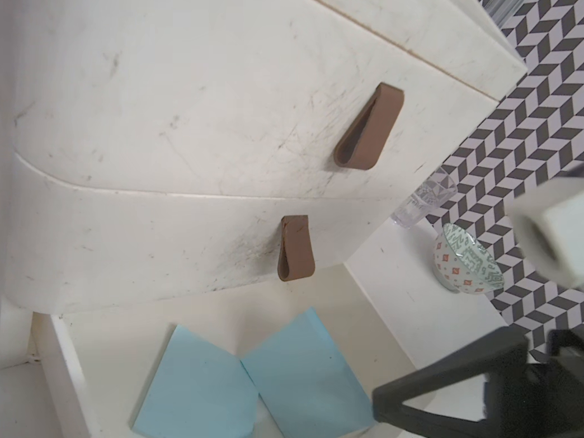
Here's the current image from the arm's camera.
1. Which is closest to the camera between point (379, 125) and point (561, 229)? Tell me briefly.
point (561, 229)
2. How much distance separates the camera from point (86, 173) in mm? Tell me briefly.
I'd estimate 120 mm.
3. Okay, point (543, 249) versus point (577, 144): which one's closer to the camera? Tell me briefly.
It looks like point (543, 249) is nearer.
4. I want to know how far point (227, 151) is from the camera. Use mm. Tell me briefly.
147 mm from the camera.
